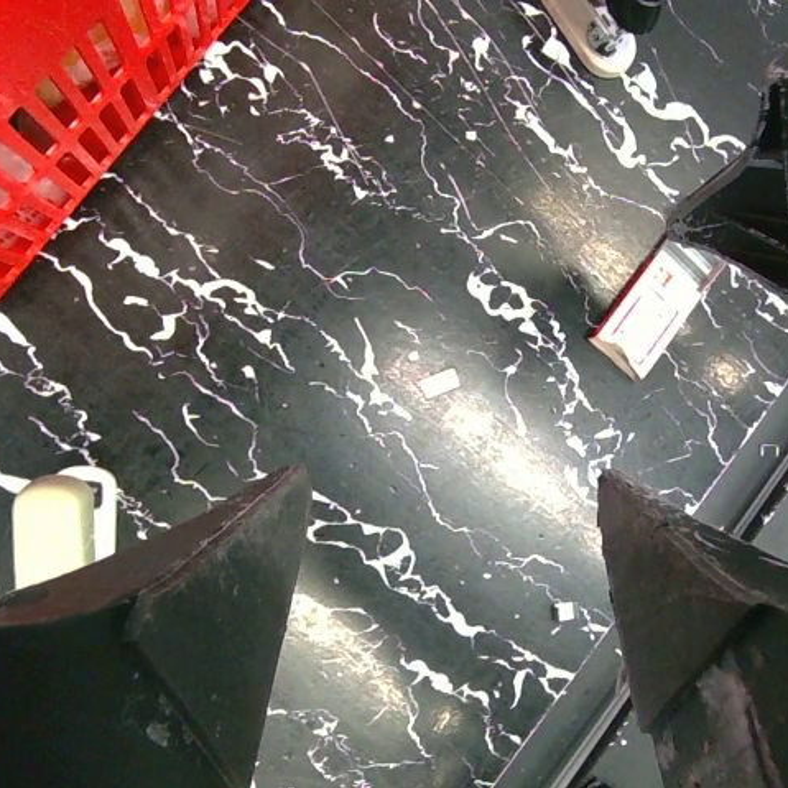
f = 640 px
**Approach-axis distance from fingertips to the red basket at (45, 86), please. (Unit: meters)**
approx. 0.164 metres

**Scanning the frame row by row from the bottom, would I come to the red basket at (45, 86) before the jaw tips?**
no

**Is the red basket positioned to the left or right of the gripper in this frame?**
left

